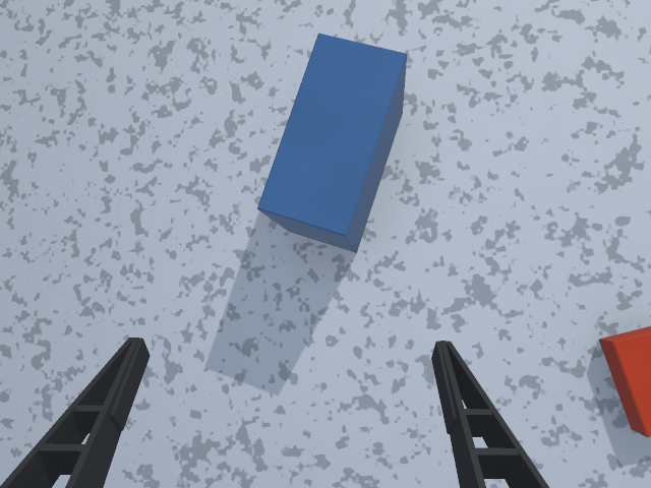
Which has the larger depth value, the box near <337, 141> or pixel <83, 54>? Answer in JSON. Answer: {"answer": "pixel <83, 54>"}
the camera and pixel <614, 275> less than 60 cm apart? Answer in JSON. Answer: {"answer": true}
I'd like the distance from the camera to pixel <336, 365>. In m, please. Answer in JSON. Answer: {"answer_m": 0.281}
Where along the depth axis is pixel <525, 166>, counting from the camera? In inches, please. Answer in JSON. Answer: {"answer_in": 11.0}
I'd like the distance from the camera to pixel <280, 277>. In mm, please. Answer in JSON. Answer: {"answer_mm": 293}
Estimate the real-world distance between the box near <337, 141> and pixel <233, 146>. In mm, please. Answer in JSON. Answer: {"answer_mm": 113}
